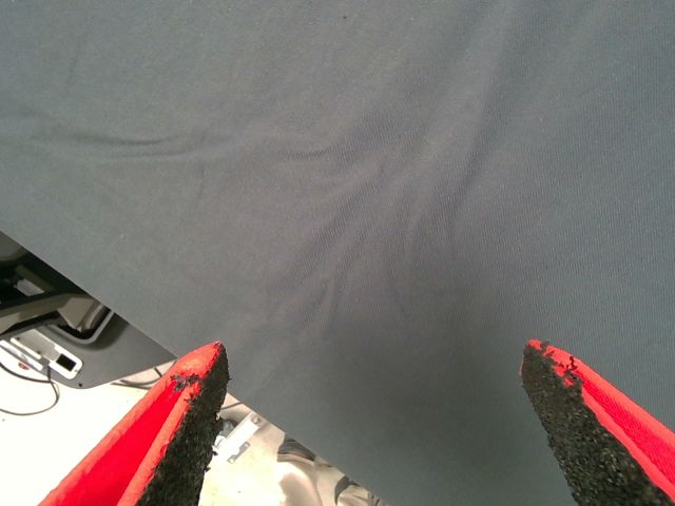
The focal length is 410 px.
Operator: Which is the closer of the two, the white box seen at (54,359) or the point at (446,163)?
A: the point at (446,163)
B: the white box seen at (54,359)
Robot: A
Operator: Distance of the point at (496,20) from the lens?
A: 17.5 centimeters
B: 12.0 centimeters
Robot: A
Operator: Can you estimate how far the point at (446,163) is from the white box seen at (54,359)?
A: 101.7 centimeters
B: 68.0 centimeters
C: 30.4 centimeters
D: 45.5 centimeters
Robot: A
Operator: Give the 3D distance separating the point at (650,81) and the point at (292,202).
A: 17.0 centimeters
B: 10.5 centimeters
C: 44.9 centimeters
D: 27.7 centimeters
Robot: A
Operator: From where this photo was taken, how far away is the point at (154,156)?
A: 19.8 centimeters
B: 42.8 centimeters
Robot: A
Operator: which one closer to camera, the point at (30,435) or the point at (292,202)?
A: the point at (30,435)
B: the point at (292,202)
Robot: B
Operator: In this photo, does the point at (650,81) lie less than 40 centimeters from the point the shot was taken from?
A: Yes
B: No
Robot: A
